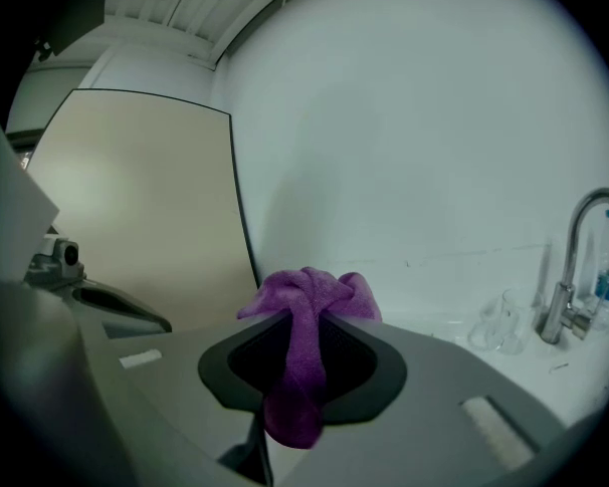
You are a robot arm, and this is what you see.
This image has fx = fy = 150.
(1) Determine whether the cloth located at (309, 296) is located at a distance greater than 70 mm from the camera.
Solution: Yes.
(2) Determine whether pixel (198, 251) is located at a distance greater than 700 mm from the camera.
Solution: No.
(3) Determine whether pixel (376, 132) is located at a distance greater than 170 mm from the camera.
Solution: Yes.
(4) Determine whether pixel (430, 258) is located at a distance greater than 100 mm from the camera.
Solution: Yes.
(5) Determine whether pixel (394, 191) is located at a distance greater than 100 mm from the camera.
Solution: Yes.
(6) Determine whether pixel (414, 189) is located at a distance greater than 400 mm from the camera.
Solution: No.
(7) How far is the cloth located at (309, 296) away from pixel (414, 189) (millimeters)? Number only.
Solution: 295
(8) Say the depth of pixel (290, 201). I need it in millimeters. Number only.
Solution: 455
